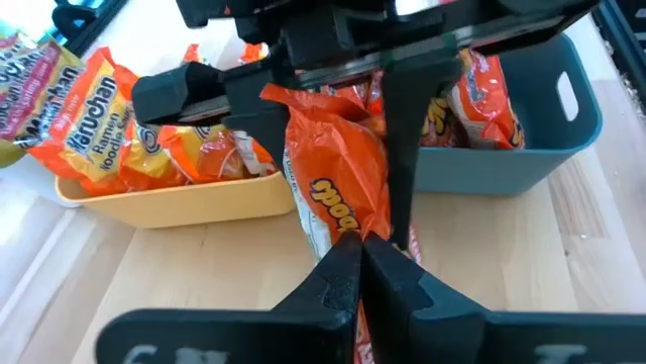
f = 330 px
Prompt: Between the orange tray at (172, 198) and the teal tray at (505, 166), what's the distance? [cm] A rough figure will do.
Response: About 25 cm.

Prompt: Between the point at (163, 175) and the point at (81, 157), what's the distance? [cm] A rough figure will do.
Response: About 6 cm.

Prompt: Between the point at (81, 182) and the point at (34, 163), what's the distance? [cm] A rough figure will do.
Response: About 7 cm.

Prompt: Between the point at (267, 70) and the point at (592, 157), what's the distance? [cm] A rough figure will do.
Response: About 31 cm.

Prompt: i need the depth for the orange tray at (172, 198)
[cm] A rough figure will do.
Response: About 25 cm from the camera.

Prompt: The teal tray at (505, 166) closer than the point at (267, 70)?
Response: nope

